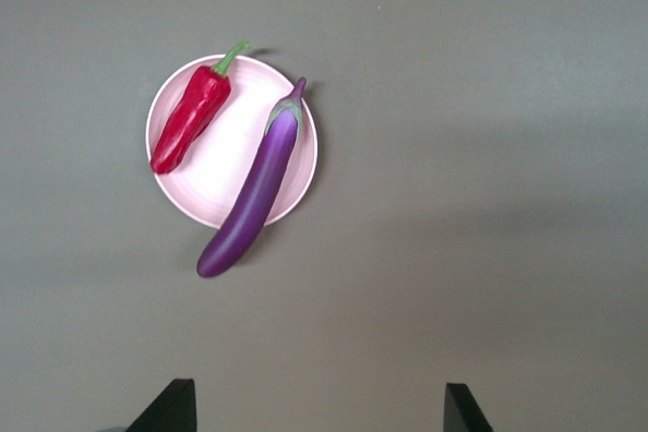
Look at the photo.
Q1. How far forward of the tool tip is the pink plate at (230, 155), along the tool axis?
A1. 358 mm

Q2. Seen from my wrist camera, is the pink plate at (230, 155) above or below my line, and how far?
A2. 142 mm up

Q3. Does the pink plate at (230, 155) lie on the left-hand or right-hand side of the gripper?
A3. left

